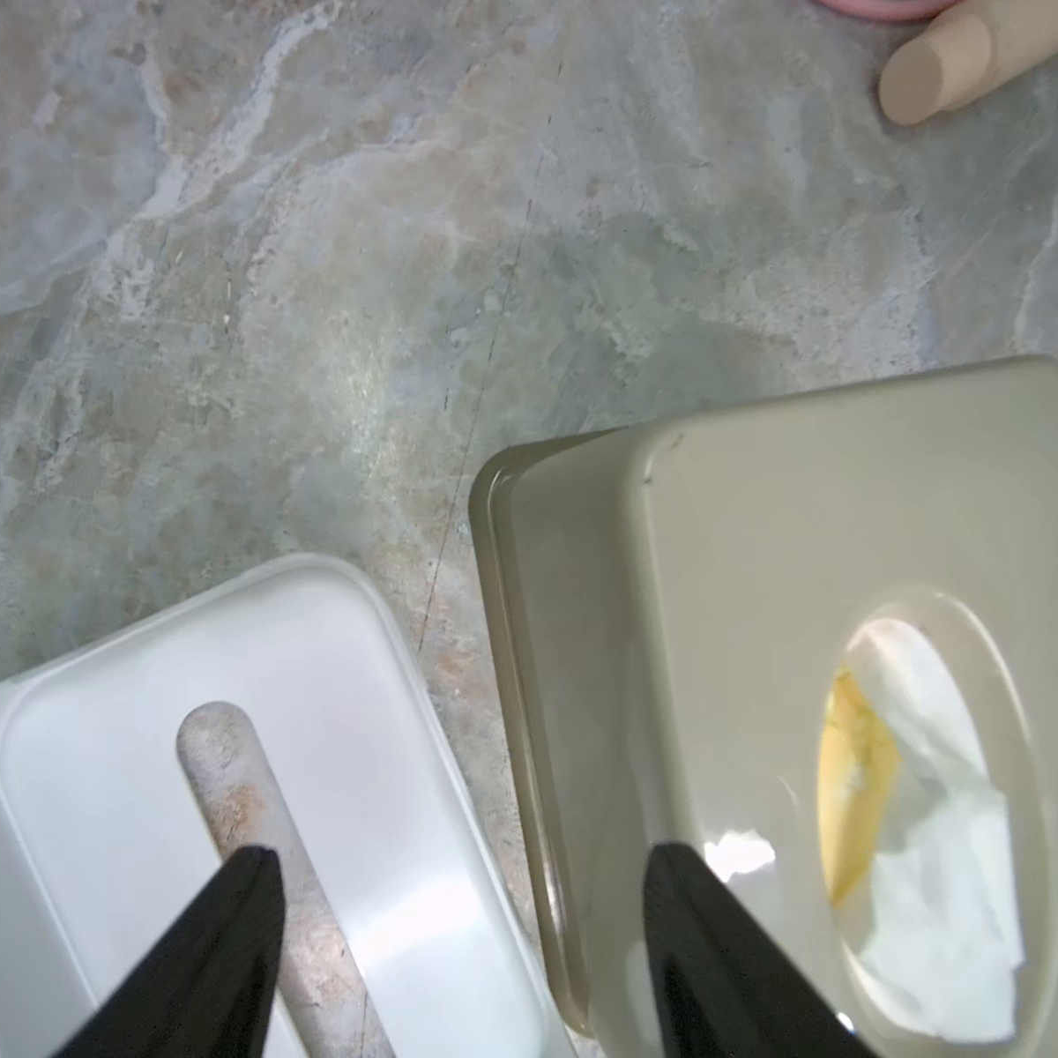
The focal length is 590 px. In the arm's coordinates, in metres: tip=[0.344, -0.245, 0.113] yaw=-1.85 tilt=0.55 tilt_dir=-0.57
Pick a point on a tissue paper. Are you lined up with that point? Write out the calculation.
Tissue paper: at (941, 953)
Going straight down, the gripper lands at: (411, 725)
Error right in the image ≈ 0.107 m
Error up in the image ≈ -0.031 m
Image right, in the arm's axes = (cos(yaw), sin(yaw)) = (cos(-1.85), sin(-1.85)) = (-0.276, -0.961)
Image up, in the arm's axes = (-sin(yaw), cos(yaw)) = (0.961, -0.276)
Move = error right × image right + error up × image up = 0.107 × (-0.276, -0.961) + (-0.031) × (0.961, -0.276) = (-0.059, -0.094) m
New position = tip + move = (0.344, -0.245) + (-0.059, -0.094) = (0.285, -0.339) m
Distance to move = √((-0.059)² + (-0.094)²) = 0.111 m
Lined up (within 0.02 m)? 0.111 ≥ 0.02, so no
